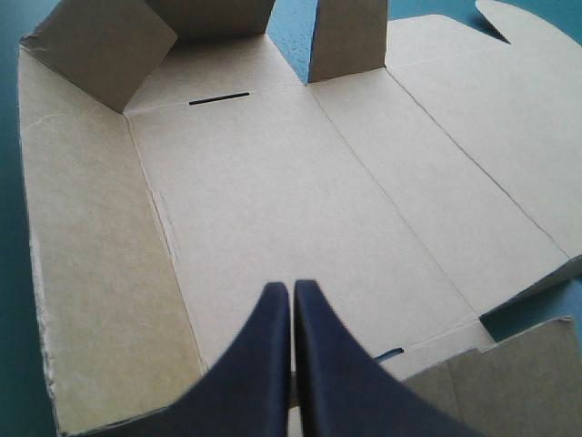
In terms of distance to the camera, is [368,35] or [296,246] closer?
[296,246]

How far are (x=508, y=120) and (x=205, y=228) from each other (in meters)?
0.324

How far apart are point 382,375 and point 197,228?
273 mm

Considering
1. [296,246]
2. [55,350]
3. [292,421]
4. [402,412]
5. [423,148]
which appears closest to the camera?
[402,412]

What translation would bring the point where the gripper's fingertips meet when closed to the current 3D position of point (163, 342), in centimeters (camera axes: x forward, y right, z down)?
(13.5, -7.2, 5.1)

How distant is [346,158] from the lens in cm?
40.0

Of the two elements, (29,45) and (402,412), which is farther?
(29,45)

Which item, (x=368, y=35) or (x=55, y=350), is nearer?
(x=55, y=350)

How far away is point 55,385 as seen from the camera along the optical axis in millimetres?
184

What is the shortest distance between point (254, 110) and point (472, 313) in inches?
10.23

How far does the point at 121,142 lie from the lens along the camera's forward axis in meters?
0.381

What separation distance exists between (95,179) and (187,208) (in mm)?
70

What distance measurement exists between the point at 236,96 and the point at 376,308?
254mm

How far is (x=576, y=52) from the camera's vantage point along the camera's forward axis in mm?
563

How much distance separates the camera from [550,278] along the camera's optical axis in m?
0.303

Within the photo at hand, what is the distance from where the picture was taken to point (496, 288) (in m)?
0.323

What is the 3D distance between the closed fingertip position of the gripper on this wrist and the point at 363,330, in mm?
187

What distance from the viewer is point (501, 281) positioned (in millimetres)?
326

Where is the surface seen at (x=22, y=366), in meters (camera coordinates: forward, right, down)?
(0.259, -0.151, 0.097)

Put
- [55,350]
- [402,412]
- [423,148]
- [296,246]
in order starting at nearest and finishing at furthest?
[402,412], [55,350], [296,246], [423,148]

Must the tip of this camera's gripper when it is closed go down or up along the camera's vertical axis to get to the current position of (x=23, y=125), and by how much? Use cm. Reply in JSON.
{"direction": "up", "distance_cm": 7.5}

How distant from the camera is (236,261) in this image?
0.318 m

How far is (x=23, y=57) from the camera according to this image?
0.326 meters

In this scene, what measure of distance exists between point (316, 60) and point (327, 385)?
1.376 ft

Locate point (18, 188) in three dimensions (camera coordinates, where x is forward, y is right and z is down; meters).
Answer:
(0.344, -0.203, -0.005)

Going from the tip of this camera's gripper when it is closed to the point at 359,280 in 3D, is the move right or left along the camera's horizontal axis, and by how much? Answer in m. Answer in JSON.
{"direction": "right", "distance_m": 0.049}

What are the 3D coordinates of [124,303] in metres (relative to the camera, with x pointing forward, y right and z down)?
(0.249, -0.090, 0.059)
